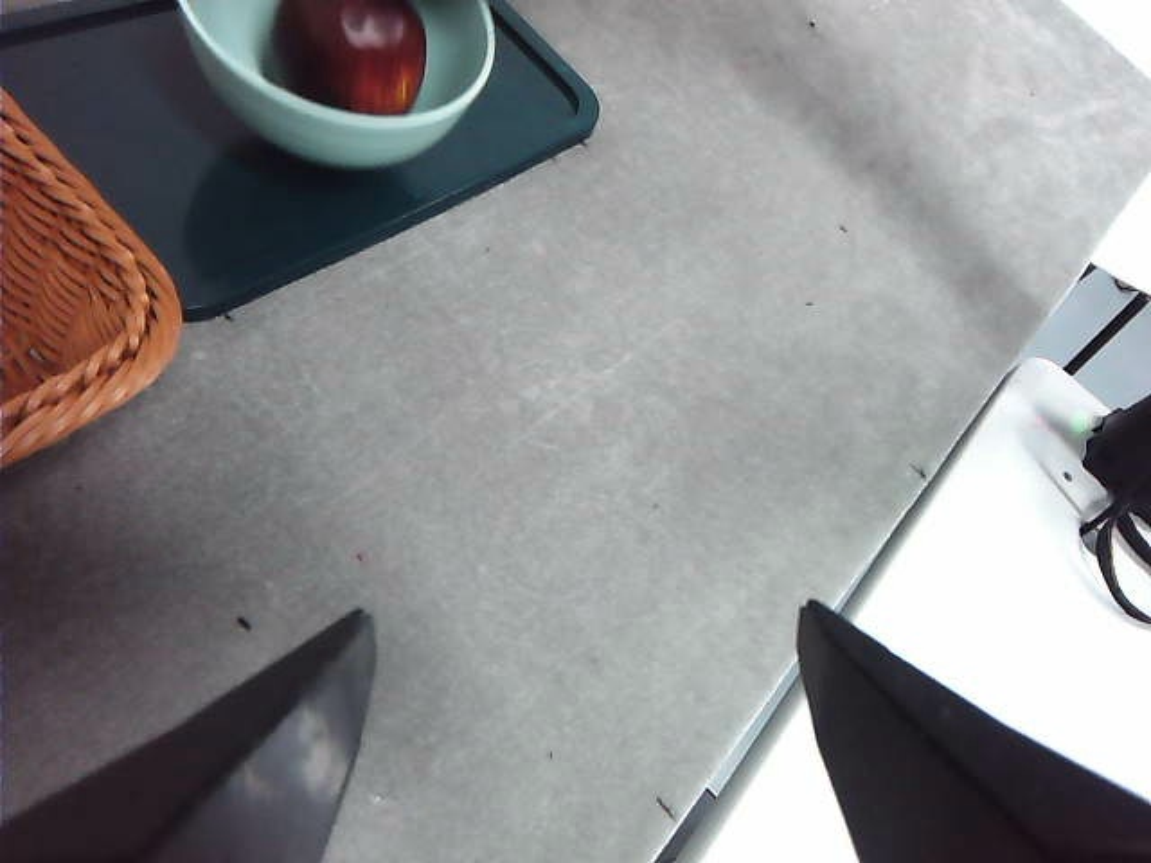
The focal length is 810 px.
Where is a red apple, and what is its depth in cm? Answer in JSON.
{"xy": [353, 54], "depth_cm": 32.6}
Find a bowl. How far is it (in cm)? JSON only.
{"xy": [326, 126], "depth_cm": 30.5}
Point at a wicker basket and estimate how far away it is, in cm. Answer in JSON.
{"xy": [90, 304], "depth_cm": 25.7}
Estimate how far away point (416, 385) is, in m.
0.336
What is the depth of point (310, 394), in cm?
31.8
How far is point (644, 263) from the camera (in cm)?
41.7
